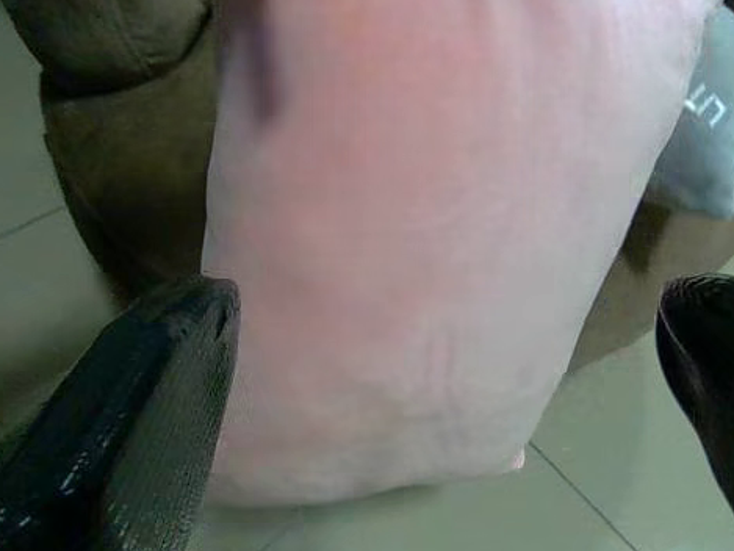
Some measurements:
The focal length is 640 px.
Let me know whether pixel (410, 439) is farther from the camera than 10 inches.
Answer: yes
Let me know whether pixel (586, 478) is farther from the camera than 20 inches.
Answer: yes
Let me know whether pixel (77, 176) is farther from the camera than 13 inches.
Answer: yes
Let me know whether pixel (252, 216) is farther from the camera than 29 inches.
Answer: no
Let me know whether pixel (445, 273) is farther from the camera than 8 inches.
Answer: yes
